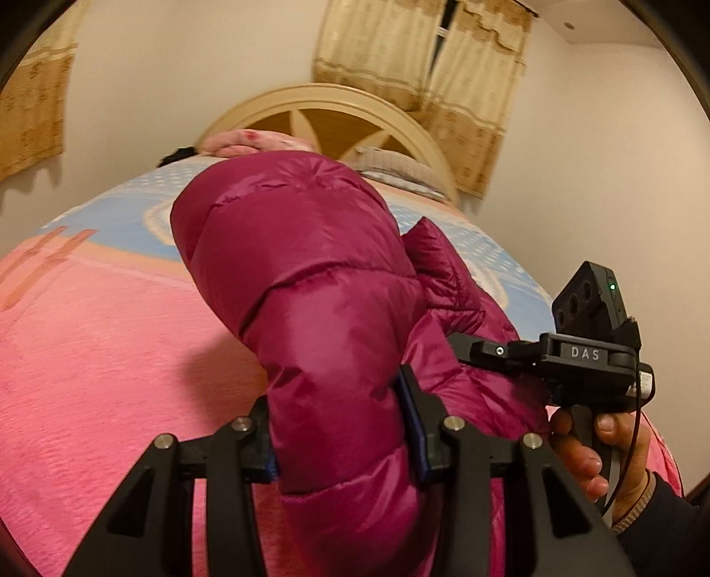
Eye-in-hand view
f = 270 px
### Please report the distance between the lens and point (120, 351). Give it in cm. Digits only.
21.0

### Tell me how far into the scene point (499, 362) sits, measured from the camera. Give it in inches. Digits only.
5.6

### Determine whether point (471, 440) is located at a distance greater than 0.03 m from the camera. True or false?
true

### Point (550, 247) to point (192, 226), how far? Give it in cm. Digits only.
210.8

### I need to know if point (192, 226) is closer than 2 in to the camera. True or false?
false

